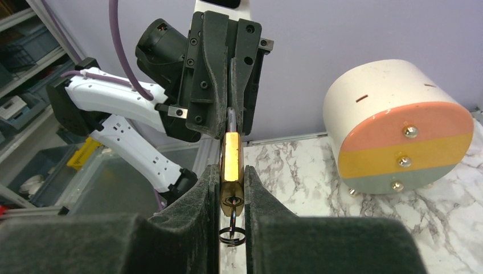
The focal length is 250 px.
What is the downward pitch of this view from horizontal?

about 40 deg

